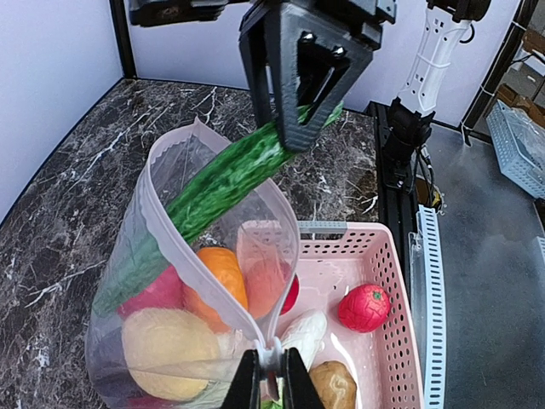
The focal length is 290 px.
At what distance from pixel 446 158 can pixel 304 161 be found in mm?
370

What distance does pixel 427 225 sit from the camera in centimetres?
48.8

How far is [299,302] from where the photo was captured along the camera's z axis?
393 millimetres

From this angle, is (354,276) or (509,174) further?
(509,174)

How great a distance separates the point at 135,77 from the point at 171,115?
32.1 cm

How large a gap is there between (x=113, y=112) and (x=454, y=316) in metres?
0.835

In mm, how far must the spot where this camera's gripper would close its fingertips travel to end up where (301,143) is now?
112

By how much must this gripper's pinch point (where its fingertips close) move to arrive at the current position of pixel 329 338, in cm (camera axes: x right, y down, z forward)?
(8.5, 12.6, 26.9)

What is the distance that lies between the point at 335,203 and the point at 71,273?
461mm

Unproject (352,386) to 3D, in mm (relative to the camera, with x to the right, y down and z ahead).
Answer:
(102, 210, 285)

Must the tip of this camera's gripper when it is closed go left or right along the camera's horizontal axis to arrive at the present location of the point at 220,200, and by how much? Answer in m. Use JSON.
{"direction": "left", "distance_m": 0.027}

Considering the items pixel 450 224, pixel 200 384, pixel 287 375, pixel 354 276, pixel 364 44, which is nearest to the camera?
pixel 287 375

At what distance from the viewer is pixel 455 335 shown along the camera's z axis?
1.196ft

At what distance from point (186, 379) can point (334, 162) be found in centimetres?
48.5

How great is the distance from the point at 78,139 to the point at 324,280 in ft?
1.979

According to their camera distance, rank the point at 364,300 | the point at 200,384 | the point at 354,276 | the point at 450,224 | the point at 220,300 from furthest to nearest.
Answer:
1. the point at 450,224
2. the point at 354,276
3. the point at 364,300
4. the point at 200,384
5. the point at 220,300

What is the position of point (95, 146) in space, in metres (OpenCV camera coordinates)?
(-0.369, -0.127, 0.555)

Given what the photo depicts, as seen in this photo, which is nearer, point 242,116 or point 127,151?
point 127,151

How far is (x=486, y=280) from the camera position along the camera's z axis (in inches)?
16.62

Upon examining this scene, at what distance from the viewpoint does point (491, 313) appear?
383 mm

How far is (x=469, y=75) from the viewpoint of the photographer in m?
0.569

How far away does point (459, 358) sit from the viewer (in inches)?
13.44

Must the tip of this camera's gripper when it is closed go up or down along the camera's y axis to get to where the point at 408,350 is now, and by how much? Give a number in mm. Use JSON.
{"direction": "down", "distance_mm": 121}

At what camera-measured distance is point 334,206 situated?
50.2 cm

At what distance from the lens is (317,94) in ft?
0.545

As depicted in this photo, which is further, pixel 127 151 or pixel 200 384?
pixel 127 151

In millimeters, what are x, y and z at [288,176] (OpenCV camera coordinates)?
(43, -53, 536)
